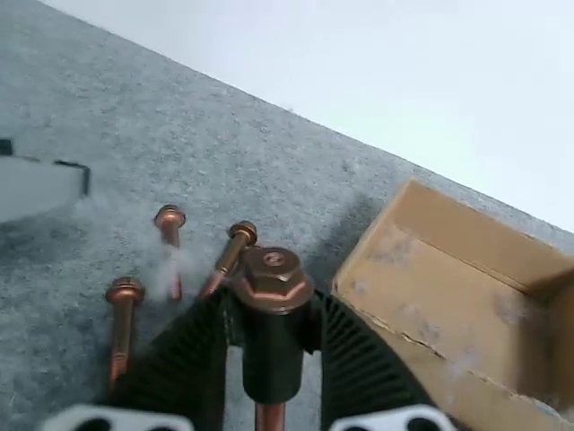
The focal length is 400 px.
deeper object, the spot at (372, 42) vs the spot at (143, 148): spot at (372, 42)
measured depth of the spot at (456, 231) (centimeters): 34.2
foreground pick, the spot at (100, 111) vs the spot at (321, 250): spot at (321, 250)
